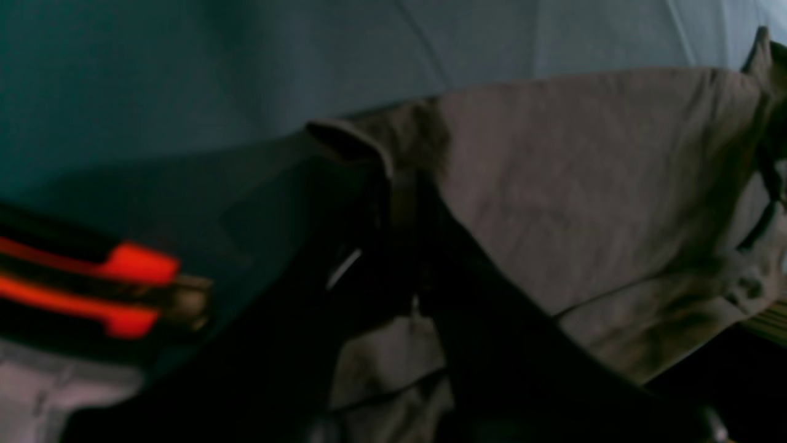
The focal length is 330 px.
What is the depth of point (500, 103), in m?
0.18
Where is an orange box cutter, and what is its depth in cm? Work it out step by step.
Location: (80, 274)
Edges: (86, 318), (112, 237)
Apparent span = sqrt((112 - 86)^2 + (318 - 237)^2) = 85 px
Physical span: about 3.1 cm
Distance = focal length * physical span / apparent span = 330 * 3.1 / 85 = 12.0 cm
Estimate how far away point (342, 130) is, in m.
0.14
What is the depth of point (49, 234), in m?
0.11
